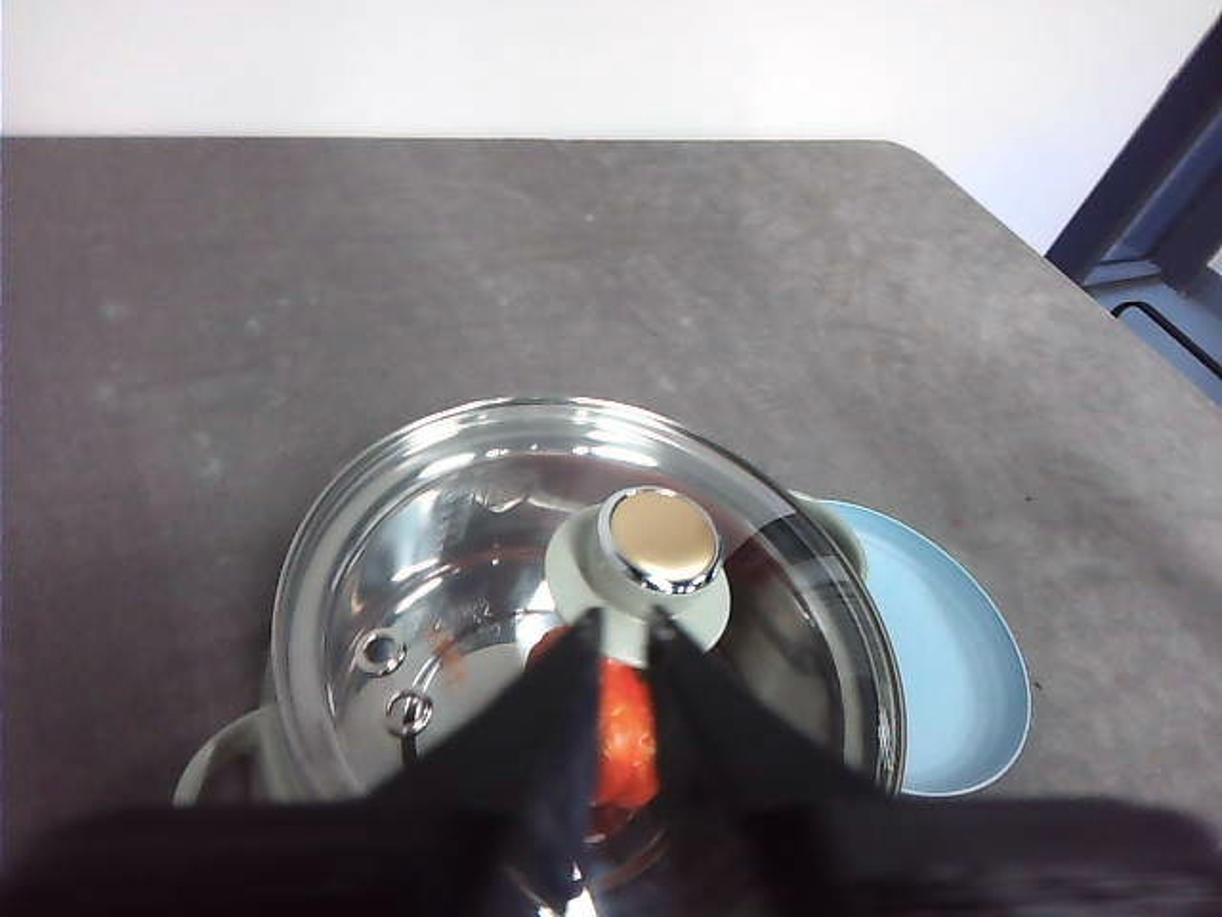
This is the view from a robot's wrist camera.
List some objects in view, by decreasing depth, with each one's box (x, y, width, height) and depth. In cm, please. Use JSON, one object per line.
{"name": "light blue plate", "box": [819, 501, 212, 296], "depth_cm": 54.8}
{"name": "glass pot lid", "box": [271, 399, 632, 400], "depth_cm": 37.6}
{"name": "red object", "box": [529, 627, 130, 183], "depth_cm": 34.0}

